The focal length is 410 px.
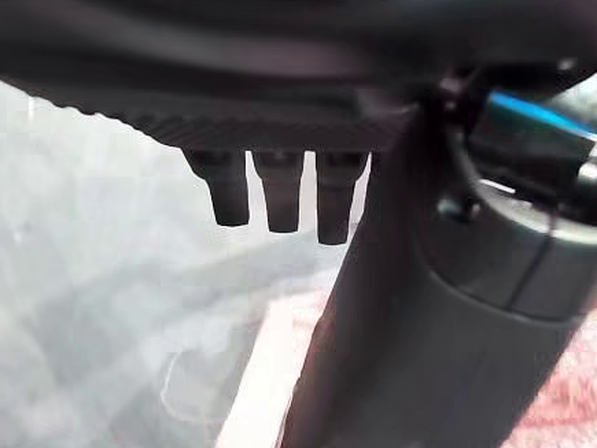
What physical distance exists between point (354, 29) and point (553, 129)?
25mm

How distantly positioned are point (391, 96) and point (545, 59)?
0.056 ft

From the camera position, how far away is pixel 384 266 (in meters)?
0.059

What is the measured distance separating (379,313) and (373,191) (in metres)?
0.020

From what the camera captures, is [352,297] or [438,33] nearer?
[438,33]

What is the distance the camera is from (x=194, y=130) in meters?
0.068

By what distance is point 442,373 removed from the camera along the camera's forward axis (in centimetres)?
5.7

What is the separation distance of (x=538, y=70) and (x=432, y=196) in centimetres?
1.8

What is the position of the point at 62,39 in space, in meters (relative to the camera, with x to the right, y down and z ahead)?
(-0.025, -0.020, 0.048)

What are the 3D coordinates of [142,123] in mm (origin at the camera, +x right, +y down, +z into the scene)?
(-24, -15, 67)

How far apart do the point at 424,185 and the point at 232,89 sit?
27 millimetres

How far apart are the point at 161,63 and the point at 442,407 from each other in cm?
6.0

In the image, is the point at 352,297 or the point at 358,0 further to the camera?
the point at 352,297

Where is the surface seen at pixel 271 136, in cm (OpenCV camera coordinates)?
(-0.4, -1.4, 6.7)

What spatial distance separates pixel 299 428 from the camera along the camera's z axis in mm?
83

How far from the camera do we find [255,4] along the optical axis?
42 millimetres

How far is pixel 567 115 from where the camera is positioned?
44 mm

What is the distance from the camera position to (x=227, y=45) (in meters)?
0.046

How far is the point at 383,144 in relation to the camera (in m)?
0.067

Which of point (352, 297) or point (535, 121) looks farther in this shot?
point (352, 297)

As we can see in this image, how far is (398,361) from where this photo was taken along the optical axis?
0.059 meters
